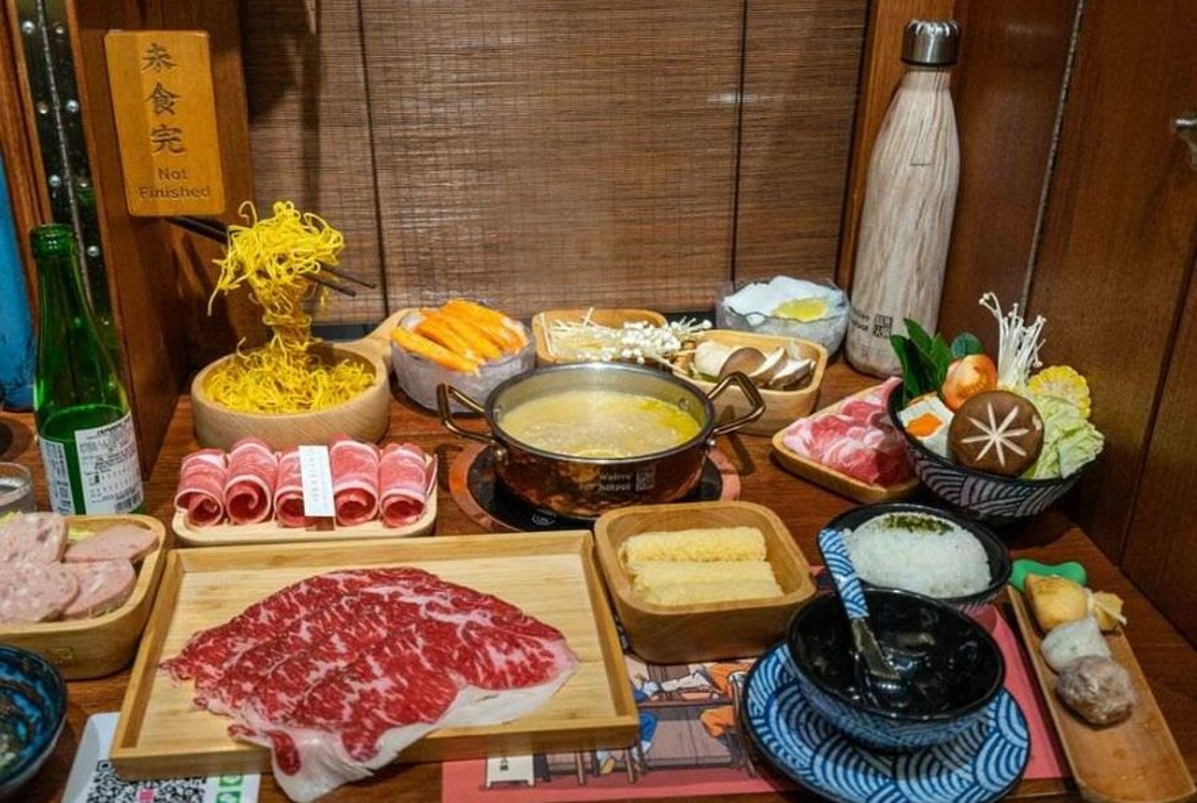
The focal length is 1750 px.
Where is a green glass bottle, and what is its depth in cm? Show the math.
Position in the image: (78, 392)
Edges: (48, 226), (102, 512)
Size in pixels = √((102 - 48)² + (512 - 226)²) = 291 px
Actual size ≈ 19.1 cm
Distance from the camera = focal length × actual size / size in pixels = 1750 × 19.1 / 291 = 114.9 cm
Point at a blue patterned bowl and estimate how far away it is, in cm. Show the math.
Position in the image: (914, 653)
Edges: (789, 648), (1001, 683)
Size in pixels = √((1001 - 789)² + (683 - 648)²) = 215 px
Actual size ≈ 12.2 cm
Distance from the camera = focal length × actual size / size in pixels = 1750 × 12.2 / 215 = 99.3 cm
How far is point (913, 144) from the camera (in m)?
1.348
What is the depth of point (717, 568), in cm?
109.2
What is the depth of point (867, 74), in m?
1.428
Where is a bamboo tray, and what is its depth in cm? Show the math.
Position in the image: (454, 560)
Edges: (132, 670), (614, 629)
Size in pixels = √((614 - 132)² + (670 - 629)²) = 484 px
Actual size ≈ 29.7 cm
Distance from the camera = focal length × actual size / size in pixels = 1750 × 29.7 / 484 = 107.4 cm
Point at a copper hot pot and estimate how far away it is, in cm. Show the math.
Position in the image: (597, 474)
Edges: (445, 428), (763, 411)
Size in pixels = √((763 - 445)² + (428 - 411)²) = 318 px
Actual size ≈ 21.2 cm
Distance from the camera = focal length × actual size / size in pixels = 1750 × 21.2 / 318 = 116.7 cm
